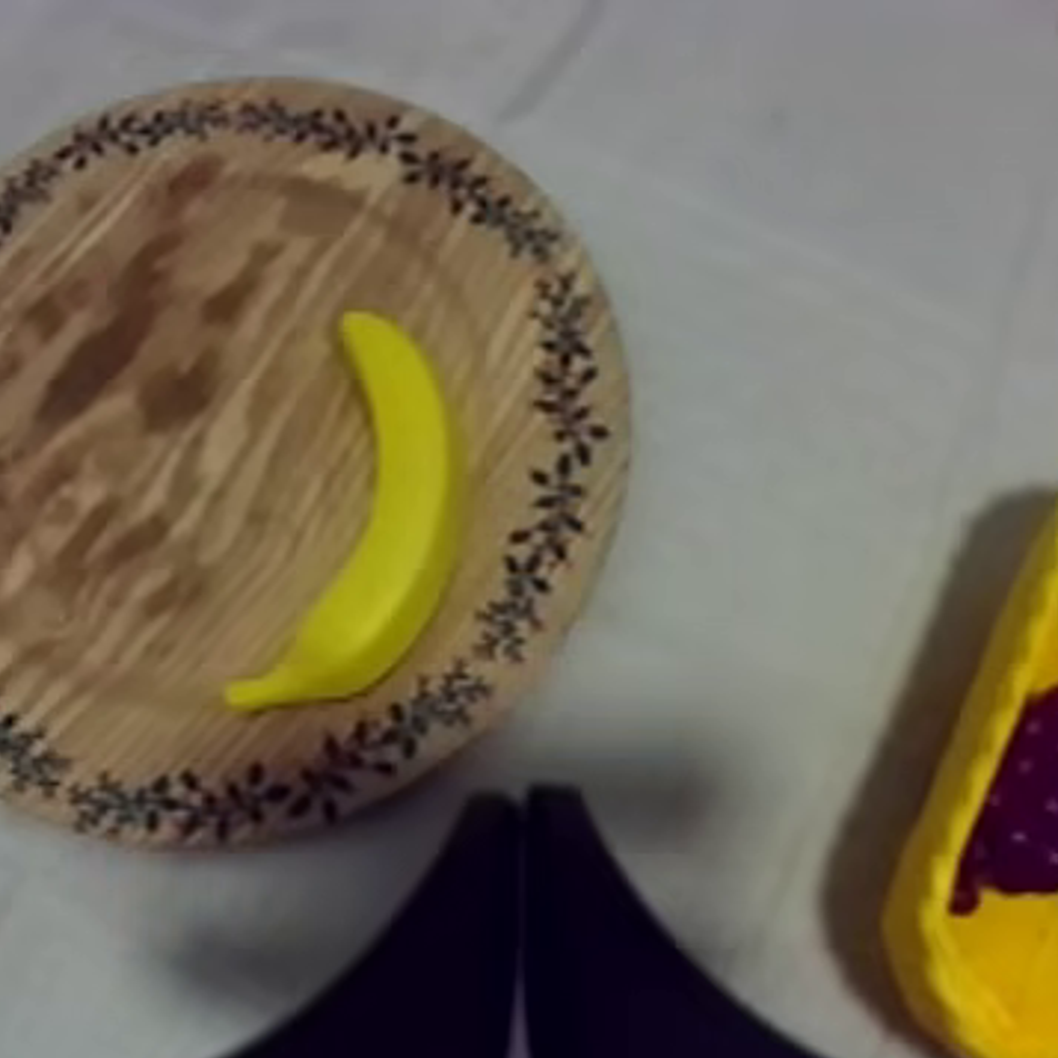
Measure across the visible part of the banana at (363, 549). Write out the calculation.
True size ~ 11.7 cm
Endpoints: (318, 697), (423, 357)
Size in pixels = sqrt((423 - 318)**2 + (697 - 357)**2) = 356 px
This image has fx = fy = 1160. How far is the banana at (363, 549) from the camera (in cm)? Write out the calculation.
Distance from the camera = focal length * true size / size in pixels = 1160 * 11.7 / 356 = 38.1 cm
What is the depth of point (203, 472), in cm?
39.4
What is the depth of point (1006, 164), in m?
0.47
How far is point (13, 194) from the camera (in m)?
0.41
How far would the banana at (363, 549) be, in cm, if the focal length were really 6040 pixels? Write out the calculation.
Distance from the camera = focal length * true size / size in pixels = 6040 * 11.7 / 356 = 198.5 cm
